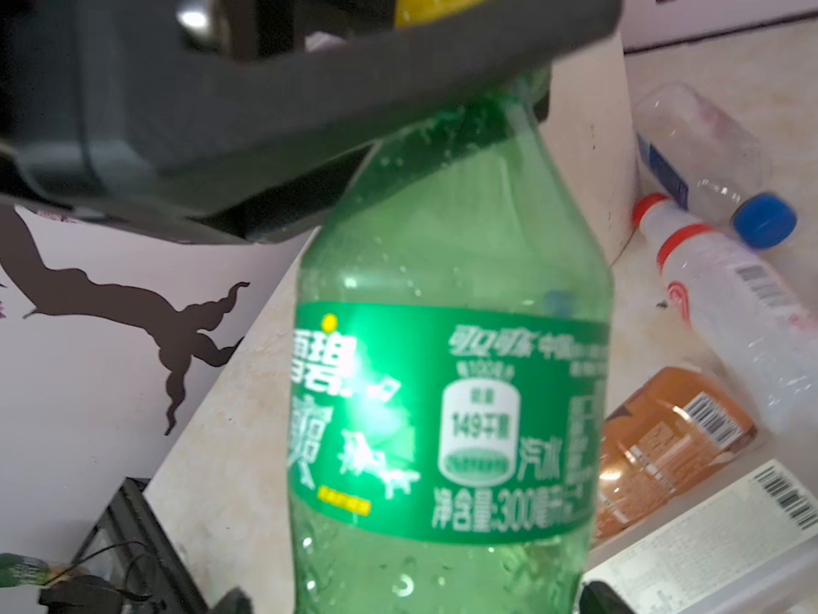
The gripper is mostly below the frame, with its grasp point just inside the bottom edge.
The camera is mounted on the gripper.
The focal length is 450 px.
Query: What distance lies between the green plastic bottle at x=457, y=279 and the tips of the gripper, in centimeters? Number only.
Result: 6.6
